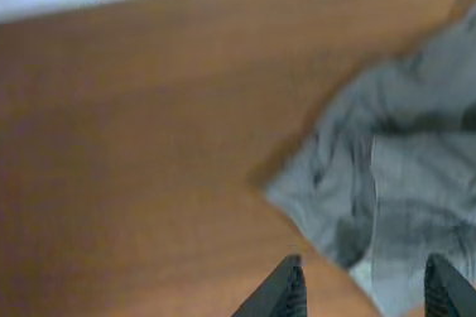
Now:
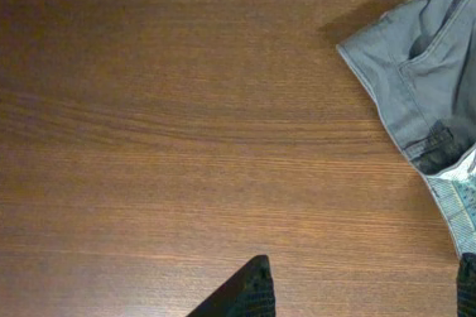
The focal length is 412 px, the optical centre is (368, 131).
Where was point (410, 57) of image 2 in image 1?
[315, 185]
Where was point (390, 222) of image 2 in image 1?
[331, 309]
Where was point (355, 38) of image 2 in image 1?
[273, 183]
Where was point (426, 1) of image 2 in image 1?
[315, 141]
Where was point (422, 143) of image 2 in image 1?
[337, 245]
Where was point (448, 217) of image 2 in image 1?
[369, 294]
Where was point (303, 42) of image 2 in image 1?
[235, 191]
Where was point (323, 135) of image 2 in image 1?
[266, 257]
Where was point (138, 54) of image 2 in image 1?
[106, 233]
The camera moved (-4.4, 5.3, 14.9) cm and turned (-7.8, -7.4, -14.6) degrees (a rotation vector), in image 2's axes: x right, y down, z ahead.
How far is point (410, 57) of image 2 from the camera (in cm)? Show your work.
Match in image 1: (315, 185)
Lens distortion: small
Without the rotation = (315, 185) rotated by (7.8, 7.4, 14.6) degrees = (364, 121)
Shift in y = 121 - 57 = 64 px
Pixels from centre = 121 - 131 = -10 px
Depth = (focal length · move down - pixels from centre · move ahead) / shift = (412 · 5.3 - (-10) · 14.9) / 64 = (2183.6 - (-149)) / 64 = 2332.6 / 64 = 36.4 cm
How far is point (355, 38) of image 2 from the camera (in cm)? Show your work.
Match in image 1: (273, 183)
Lens distortion: small
Without the rotation = (273, 183) rotated by (7.8, 7.4, 14.6) degrees = (325, 108)
Shift in y = 108 - 38 = 70 px
Pixels from centre = 108 - 131 = -23 px
Depth = (focal length · move down - pixels from centre · move ahead) / shift = (412 · 5.3 - (-23) · 14.9) / 70 = (2183.6 - (-342.7)) / 70 = 2526.3 / 70 = 36.1 cm
